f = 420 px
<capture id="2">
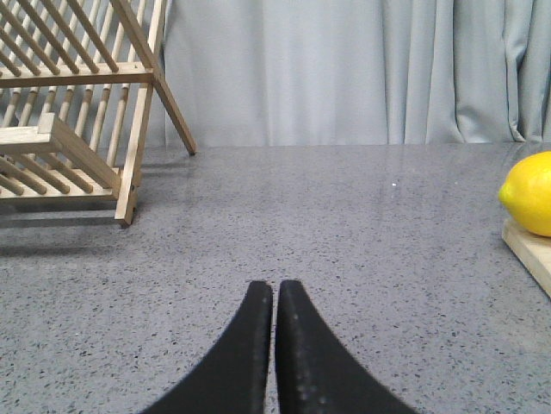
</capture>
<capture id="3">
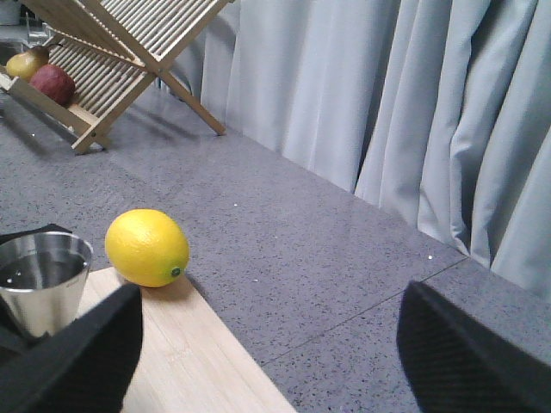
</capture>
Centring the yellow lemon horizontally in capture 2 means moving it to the left.
